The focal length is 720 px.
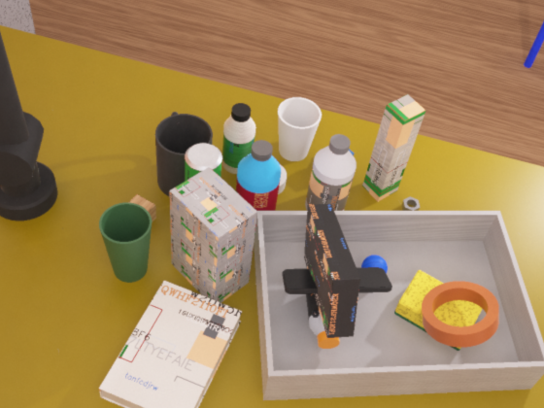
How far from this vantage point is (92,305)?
3.393 feet

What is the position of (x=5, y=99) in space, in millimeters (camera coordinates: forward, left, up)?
(949, 343, 135)

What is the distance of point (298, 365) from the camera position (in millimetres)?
1001

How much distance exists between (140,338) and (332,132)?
0.520 meters

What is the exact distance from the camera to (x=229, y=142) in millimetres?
1153

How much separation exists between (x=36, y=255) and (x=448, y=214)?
61.7 centimetres

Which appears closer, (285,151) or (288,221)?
(288,221)

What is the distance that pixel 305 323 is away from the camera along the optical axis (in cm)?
104.2

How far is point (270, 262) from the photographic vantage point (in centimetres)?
110.1

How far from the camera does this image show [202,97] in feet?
4.299

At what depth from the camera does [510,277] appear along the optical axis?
1061 millimetres

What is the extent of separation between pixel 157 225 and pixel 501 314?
0.542 metres

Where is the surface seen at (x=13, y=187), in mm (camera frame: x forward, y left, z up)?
(1077, 378, 24)

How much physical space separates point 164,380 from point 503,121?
66.93 inches

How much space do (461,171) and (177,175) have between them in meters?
0.500

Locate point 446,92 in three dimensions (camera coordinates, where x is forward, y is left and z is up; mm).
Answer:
(2367, -579, 369)

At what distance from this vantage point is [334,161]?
1071 millimetres

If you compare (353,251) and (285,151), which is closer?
(353,251)

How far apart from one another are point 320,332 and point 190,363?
18.0 cm

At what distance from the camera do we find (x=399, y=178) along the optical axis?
1184 millimetres
